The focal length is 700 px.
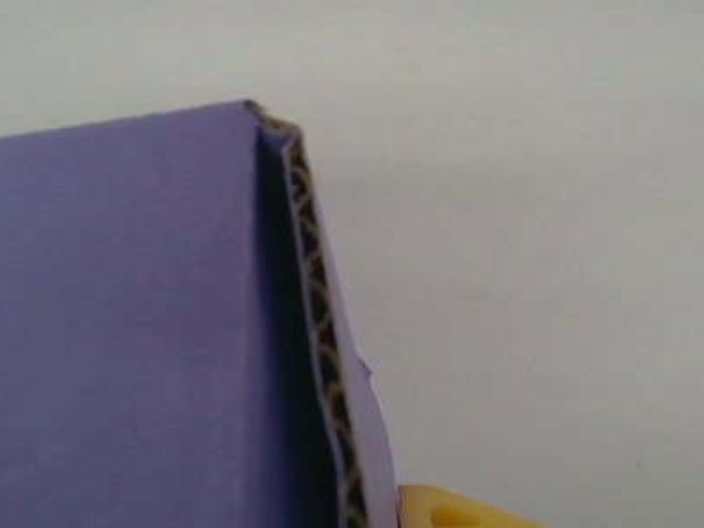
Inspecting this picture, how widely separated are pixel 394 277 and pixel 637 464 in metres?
0.11

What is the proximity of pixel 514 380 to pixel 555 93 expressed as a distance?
0.514 feet

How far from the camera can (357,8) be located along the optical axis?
0.38 m

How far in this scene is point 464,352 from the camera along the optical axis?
263mm

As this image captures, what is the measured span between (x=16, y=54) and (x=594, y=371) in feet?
1.10

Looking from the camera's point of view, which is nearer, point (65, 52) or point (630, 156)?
point (630, 156)

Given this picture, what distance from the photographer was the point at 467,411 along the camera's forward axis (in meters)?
0.25

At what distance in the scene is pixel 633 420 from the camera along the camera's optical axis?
244mm

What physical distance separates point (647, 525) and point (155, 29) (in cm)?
33.6

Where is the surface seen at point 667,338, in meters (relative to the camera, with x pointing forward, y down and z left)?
(0.261, 0.028, -0.120)

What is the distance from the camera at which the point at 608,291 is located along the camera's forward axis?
0.27 metres

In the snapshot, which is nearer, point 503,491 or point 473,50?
point 503,491

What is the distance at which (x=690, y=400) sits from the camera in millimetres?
246

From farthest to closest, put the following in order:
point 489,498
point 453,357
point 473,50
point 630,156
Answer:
point 473,50 → point 630,156 → point 453,357 → point 489,498

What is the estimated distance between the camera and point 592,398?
249 millimetres

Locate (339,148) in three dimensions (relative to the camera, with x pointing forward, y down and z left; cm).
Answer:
(32.6, -5.4, 0.6)

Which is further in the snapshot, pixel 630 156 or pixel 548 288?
pixel 630 156

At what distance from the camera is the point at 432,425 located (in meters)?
0.25

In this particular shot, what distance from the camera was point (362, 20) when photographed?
378 millimetres

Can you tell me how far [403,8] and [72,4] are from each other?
0.19 m

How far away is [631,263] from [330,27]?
0.20m

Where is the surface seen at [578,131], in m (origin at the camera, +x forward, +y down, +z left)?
(0.323, -0.062, -0.106)

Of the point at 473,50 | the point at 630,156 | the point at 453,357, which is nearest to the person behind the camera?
the point at 453,357
